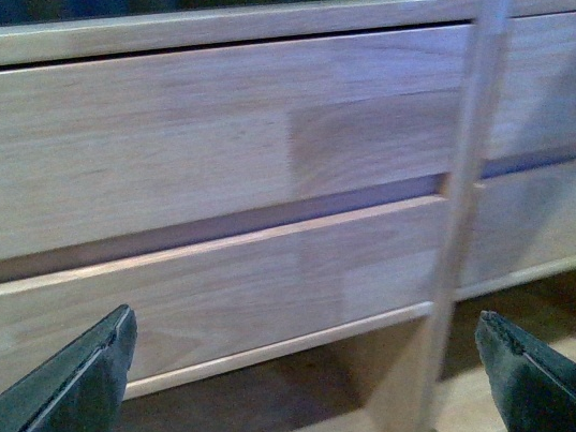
Give the depth of the spot at pixel x=572, y=392 relative to the camera. Round it.
Answer: around 7 cm
Quick one: depth of the plain drawer fronts at x=192, y=154? Round it.
Answer: around 32 cm
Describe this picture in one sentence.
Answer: A close, slightly blurry view of a pale wooden unit with flat horizontal panels and open space beneath them, with two dark gripper fingers at the lower corners.
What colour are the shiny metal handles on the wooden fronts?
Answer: There are no metal handles in view; the wooden fronts are plain.
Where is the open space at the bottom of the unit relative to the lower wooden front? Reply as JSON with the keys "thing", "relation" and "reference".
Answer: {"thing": "open space", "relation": "under", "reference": "lower wooden front"}
